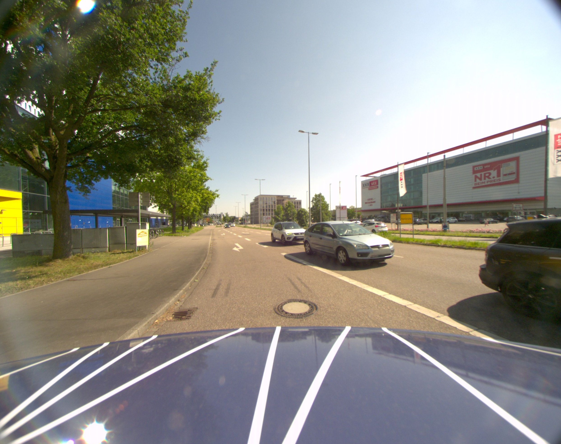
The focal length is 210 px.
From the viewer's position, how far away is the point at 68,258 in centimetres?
765

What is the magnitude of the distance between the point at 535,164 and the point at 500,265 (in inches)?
3579

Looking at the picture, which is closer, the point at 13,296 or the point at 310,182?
the point at 13,296

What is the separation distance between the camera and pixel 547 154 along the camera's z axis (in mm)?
18762

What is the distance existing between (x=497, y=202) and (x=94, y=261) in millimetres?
92202

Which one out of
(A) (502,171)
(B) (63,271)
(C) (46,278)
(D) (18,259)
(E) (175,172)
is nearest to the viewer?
(C) (46,278)

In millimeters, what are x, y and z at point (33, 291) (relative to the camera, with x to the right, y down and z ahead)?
(-5927, 1674, 4894)

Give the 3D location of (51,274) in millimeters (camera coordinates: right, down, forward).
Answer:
(-7488, 1704, 6681)

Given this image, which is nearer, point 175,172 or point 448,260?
point 448,260

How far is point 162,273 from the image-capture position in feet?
22.2

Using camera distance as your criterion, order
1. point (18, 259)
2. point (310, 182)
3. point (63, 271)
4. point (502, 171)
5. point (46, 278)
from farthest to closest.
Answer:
point (502, 171) → point (310, 182) → point (18, 259) → point (63, 271) → point (46, 278)

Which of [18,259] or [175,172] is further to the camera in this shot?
[18,259]

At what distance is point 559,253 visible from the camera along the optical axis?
9.26 feet

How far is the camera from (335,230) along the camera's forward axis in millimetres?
9637

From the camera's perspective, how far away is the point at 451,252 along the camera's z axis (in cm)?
927

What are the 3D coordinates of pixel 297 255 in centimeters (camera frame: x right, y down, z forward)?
(81, 168, 1015)

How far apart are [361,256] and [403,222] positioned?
8044mm

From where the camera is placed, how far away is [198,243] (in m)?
17.1

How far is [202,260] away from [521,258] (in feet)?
30.7

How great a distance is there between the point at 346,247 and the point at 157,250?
11.3 meters

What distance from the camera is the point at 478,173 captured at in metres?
72.1

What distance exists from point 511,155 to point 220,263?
95158 mm

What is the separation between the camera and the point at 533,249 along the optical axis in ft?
10.2
